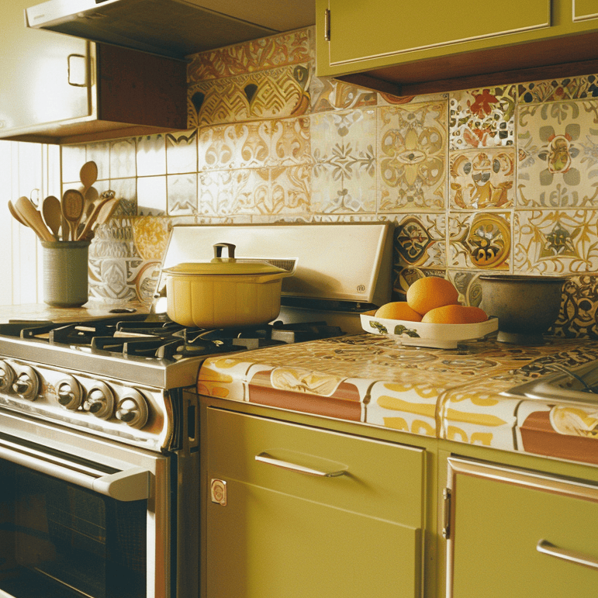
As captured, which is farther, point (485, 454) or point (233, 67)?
point (233, 67)

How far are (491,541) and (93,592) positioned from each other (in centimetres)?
90

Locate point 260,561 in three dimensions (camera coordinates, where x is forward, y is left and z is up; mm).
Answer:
(1192, 64, -440)

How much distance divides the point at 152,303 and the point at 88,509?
771mm

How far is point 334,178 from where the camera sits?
1861 mm

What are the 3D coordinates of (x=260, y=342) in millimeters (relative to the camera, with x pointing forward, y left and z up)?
(1441, 77, -89)

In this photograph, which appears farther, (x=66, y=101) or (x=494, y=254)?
(x=66, y=101)

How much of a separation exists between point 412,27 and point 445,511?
89 centimetres

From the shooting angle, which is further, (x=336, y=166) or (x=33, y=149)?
(x=33, y=149)

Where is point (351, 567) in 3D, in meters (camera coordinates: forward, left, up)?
(1.07, -0.08, -0.41)

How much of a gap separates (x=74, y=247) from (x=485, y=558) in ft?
5.77

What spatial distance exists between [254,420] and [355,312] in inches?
24.0

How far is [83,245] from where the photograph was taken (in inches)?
91.7

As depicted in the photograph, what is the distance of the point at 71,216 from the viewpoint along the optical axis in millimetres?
2355

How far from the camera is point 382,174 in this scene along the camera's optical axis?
1765mm

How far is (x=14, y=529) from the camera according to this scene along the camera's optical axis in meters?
1.70

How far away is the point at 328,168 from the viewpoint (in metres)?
1.87

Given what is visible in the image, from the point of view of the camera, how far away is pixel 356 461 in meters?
1.06

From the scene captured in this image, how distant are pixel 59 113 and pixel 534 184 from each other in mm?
1425

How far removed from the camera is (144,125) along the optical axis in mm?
2155

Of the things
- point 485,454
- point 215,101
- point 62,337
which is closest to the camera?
point 485,454

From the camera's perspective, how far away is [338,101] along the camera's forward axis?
6.04ft

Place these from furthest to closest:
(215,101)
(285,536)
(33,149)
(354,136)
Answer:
(33,149), (215,101), (354,136), (285,536)
